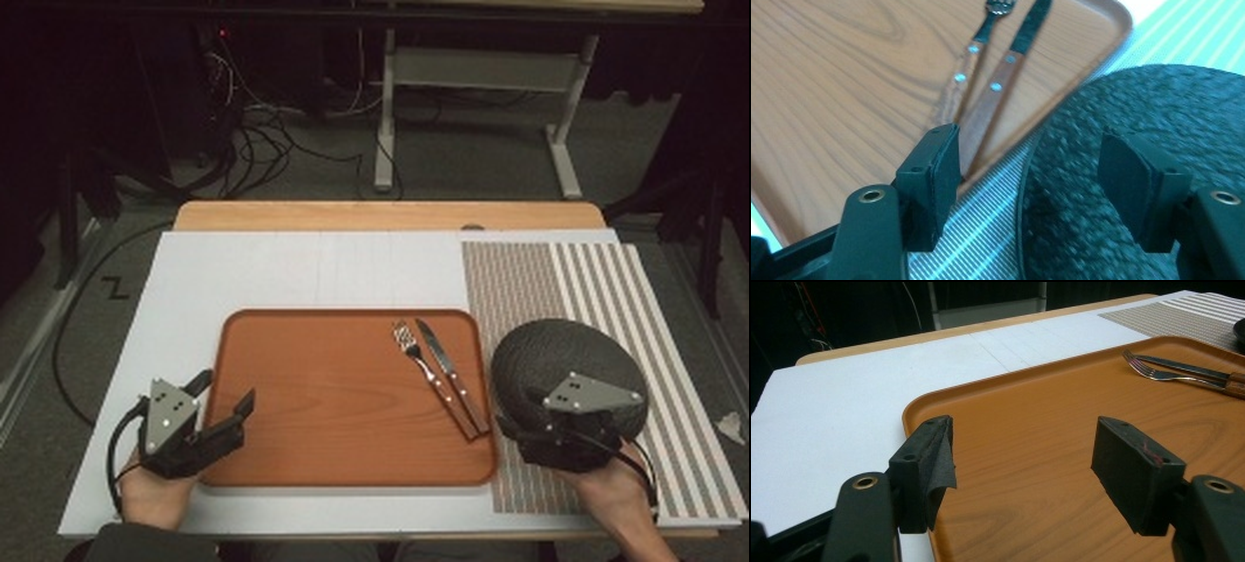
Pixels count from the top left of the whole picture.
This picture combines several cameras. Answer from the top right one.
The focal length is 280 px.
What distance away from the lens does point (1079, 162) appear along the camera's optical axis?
0.137 m

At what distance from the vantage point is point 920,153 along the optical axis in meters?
0.083

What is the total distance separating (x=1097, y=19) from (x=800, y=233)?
239mm

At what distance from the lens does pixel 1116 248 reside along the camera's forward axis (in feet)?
0.391

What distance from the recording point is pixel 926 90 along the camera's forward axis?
0.176m

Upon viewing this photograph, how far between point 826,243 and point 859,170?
8.6cm

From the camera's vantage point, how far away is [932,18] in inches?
8.49

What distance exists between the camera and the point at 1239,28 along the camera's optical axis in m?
0.231

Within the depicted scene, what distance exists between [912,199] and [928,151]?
1.6 centimetres

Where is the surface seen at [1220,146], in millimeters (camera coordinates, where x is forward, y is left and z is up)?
(152, -126, -4)

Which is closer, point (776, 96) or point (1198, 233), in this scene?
point (1198, 233)

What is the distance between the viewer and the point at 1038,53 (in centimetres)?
19.9

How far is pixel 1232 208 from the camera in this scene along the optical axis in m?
0.061

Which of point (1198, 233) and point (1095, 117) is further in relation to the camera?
point (1095, 117)

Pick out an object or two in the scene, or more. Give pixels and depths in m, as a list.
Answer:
- plate (1185, 99): 0.163 m

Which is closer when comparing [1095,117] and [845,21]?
[1095,117]

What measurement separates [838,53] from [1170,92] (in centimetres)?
21.7

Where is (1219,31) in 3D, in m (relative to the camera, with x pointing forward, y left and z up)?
(0.228, -0.187, 0.092)
